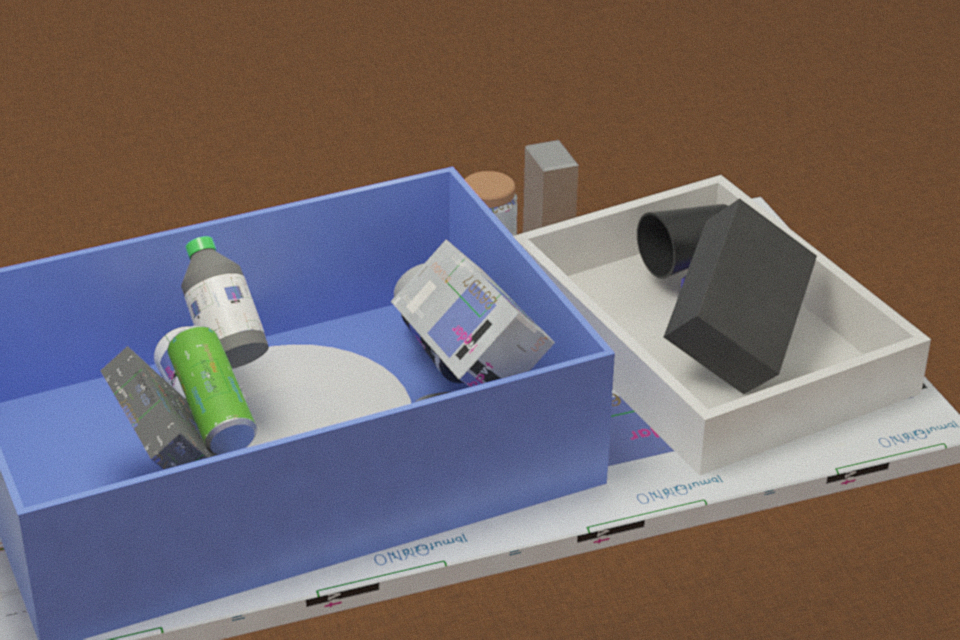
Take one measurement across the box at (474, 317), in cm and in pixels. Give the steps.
Real size ≈ 9.2 cm
Edge pixels: (438, 354), (502, 290)
Size in pixels = √((502 - 438)² + (354 - 290)²) = 91 px
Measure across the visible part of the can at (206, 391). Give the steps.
Real size ≈ 5.1 cm
Edge pixels: (187, 399), (236, 379)
Size in pixels = √((236 - 187)² + (399 - 379)²) = 53 px
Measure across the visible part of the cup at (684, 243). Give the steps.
Real size ≈ 7.1 cm
Edge pixels: (680, 208), (687, 268)
Size in pixels = √((687 - 680)² + (268 - 208)²) = 60 px
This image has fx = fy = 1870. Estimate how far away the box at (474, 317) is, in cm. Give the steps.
Depth = focal length · real size / size in pixels = 1870 · 9.2 / 91 = 189.1 cm
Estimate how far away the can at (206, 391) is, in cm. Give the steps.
Depth = focal length · real size / size in pixels = 1870 · 5.1 / 53 = 179.9 cm
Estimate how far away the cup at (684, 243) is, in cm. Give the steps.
Depth = focal length · real size / size in pixels = 1870 · 7.1 / 60 = 221.3 cm
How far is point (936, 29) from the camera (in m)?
4.95
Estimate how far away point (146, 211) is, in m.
4.17
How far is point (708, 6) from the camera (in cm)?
504.7
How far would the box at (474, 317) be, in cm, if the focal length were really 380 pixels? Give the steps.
Depth = focal length · real size / size in pixels = 380 · 9.2 / 91 = 38.4 cm
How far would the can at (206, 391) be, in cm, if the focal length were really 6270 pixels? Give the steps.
Depth = focal length · real size / size in pixels = 6270 · 5.1 / 53 = 603.3 cm
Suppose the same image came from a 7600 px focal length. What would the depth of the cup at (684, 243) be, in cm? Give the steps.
Depth = focal length · real size / size in pixels = 7600 · 7.1 / 60 = 899.3 cm
